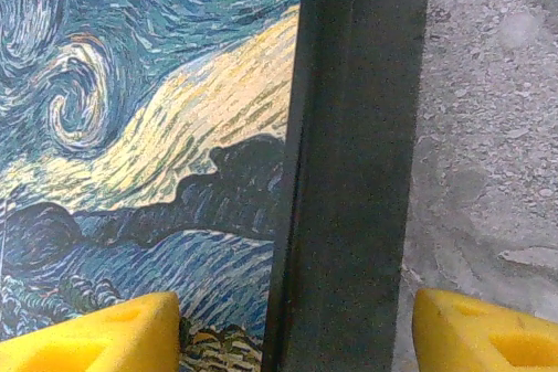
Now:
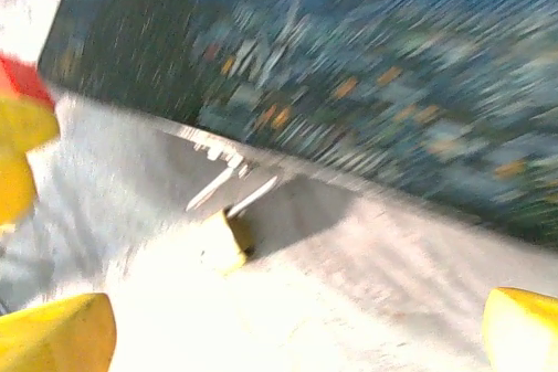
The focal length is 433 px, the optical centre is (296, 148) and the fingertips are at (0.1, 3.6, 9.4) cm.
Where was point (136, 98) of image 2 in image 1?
out of view
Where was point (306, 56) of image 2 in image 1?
[13, 316]
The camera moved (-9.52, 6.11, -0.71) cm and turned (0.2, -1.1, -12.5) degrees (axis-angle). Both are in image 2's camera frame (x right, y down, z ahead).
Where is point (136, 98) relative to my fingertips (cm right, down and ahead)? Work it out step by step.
Same point in image 1: out of view, so can't triangulate
Depth: about 17.2 cm
Right of the camera = (x - centre x) * depth / focal length = (136 - 296) * 17.2 / 433 = -6.4 cm
Down from the camera = (y - centre y) * depth / focal length = (98 - 148) * 17.2 / 433 = -2.0 cm
Offset = (right, down, depth) - fingertips = (-6.4, -2.0, 17.2) - (0.1, 3.6, 9.4) = (-6.5, -5.6, 7.8) cm
If I closed now, would that point be between the fingertips? no
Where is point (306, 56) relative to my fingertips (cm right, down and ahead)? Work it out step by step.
Same point in image 1: (13, 316)
Lens distortion: small
With the camera's turn undone = (13, 316) rotated by (-0.2, 1.1, 12.5) degrees = (-5, 252)
Disparity in x = -5 - 306 = -311 px
Pixels from centre = -5 - 296 = -301 px
Depth = (focal length * move right - pixels from centre * move ahead) / disparity = (433 * (-9.52) - (-301) * (-0.71)) / (-311) = (-4122.16 - 213.71) / (-311) = -4335.87 / (-311) = 13.9 cm
Right of the camera = (x - centre x) * depth / focal length = (306 - 296) * 13.9 / 433 = 0.3 cm
Down from the camera = (y - centre y) * depth / focal length = (56 - 148) * 13.9 / 433 = -3.0 cm
Offset = (right, down, depth) - fingertips = (0.3, -3.0, 13.9) - (0.1, 3.6, 9.4) = (0.2, -6.6, 4.5) cm
If I closed now, would that point be between the fingertips? no
